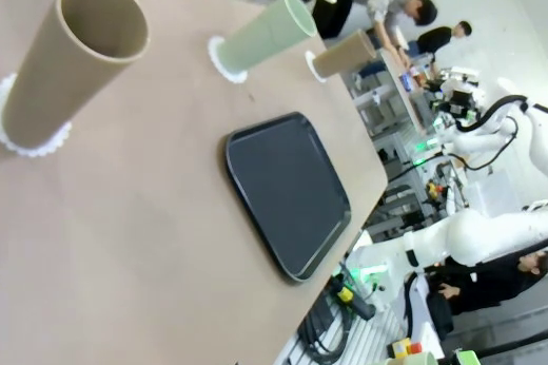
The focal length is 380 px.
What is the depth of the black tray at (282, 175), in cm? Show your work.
Physical size ≈ 26.1 cm
Edges: (258, 124), (323, 257)
Size in pixels = sqrt((323 - 258)^2 + (257 - 124)^2) = 148 px
Depth = focal length * physical size / size in pixels = 380 * 26.1 / 148 = 67.0 cm
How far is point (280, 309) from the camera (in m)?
0.552
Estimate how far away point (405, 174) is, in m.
2.424
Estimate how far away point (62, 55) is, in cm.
19.4
